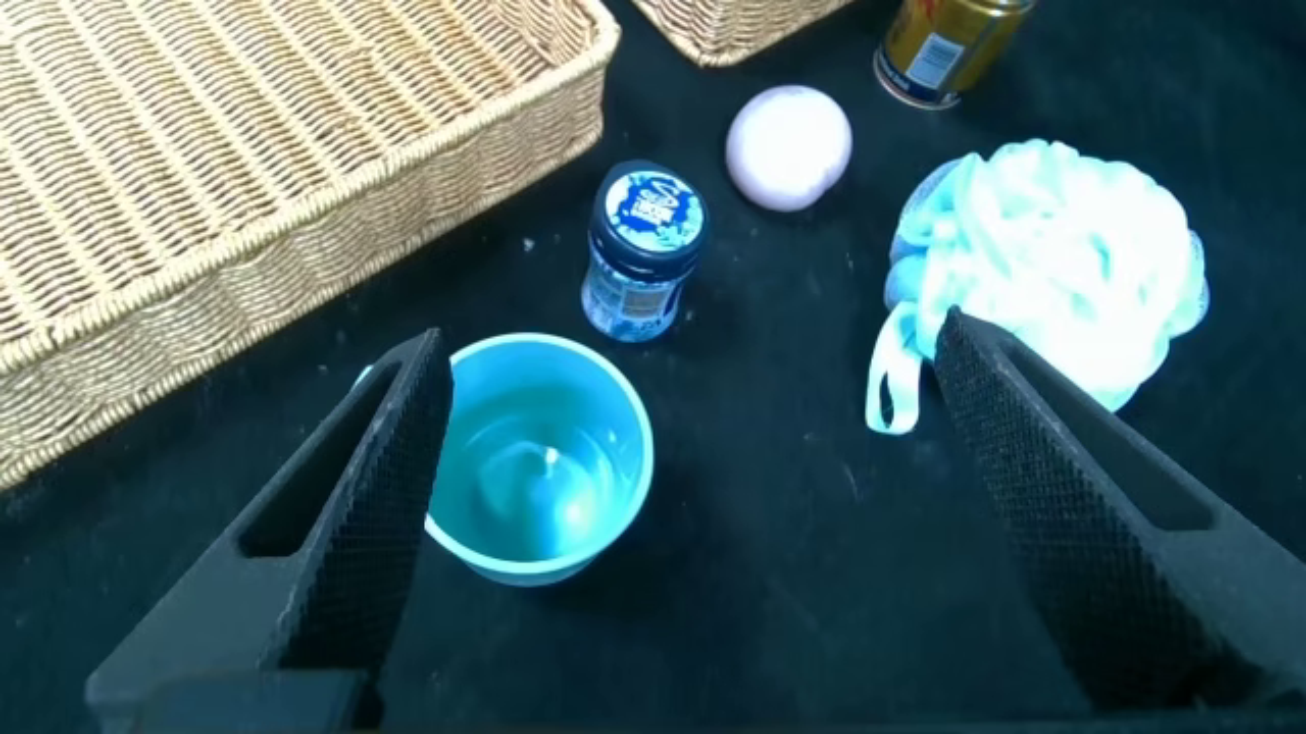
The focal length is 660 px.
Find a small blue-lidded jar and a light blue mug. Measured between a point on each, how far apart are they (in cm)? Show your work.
Small blue-lidded jar: at (649, 213), depth ≈ 26.7 cm
Light blue mug: at (545, 457), depth ≈ 29.3 cm
Difference in the image plane ≈ 11.3 cm
Depth difference = 29.3 - 26.7 = 2.6 cm
Distance = √(difference in the image plane² + depth difference²) = √(11.3² + 2.6²) = 11.6 cm
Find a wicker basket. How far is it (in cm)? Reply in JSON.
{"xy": [252, 141], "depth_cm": 33.7}
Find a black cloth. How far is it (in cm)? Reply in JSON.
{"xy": [800, 598], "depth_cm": 29.2}
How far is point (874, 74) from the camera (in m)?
0.434
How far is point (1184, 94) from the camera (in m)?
0.470
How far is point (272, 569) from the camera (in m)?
0.070
